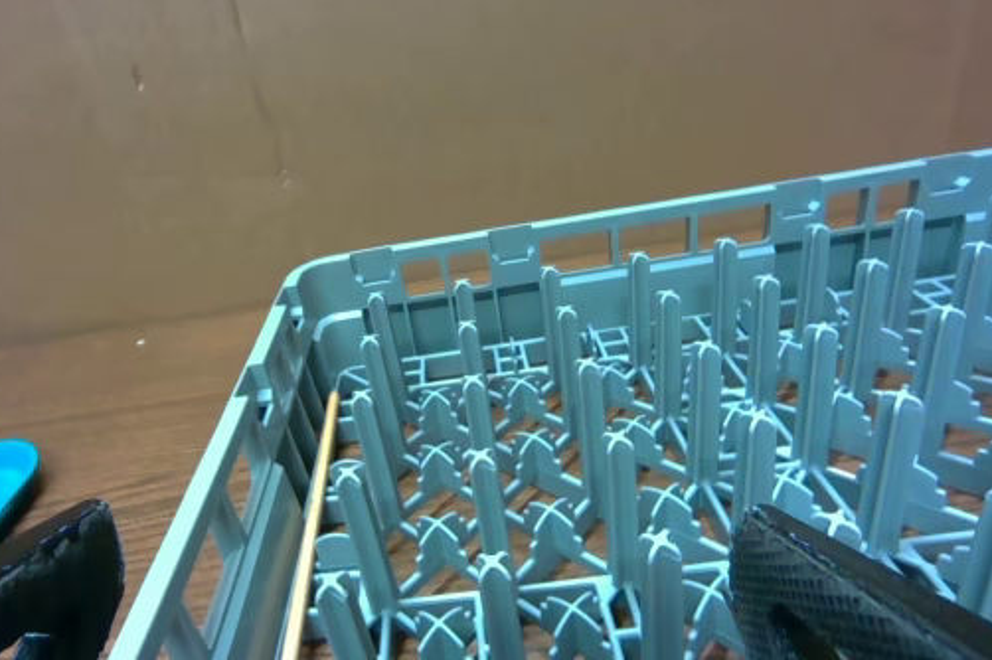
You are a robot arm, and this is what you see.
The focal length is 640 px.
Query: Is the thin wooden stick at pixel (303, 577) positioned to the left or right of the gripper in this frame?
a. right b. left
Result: b
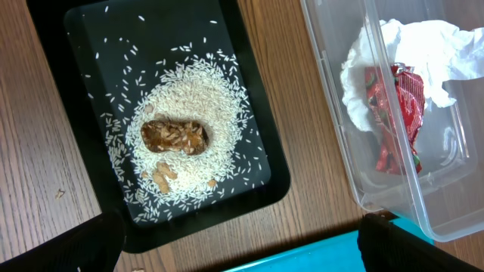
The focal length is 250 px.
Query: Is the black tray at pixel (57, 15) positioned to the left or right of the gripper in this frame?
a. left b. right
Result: a
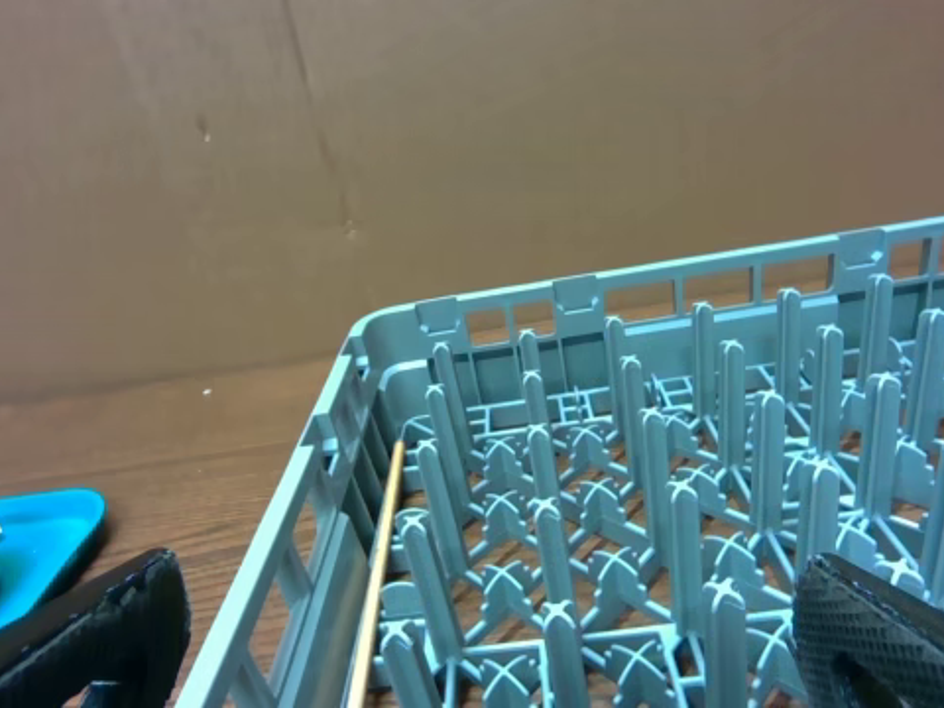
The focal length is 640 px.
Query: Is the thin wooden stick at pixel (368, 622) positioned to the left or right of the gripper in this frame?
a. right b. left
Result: b
